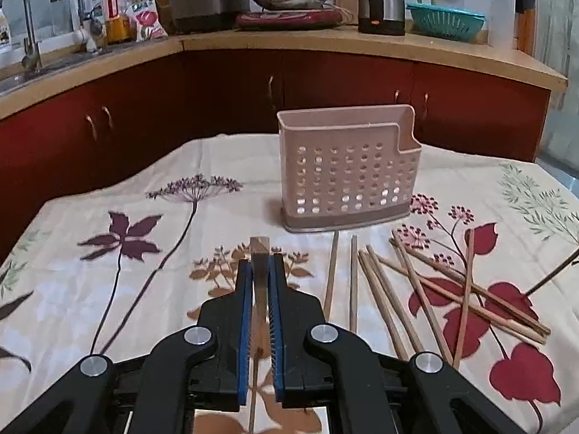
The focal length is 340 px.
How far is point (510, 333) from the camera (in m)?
0.255
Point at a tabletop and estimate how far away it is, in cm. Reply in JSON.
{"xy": [80, 212], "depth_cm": 50.1}
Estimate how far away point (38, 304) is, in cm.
33.2
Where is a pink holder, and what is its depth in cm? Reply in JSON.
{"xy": [346, 168], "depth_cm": 38.8}
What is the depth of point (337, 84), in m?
0.844
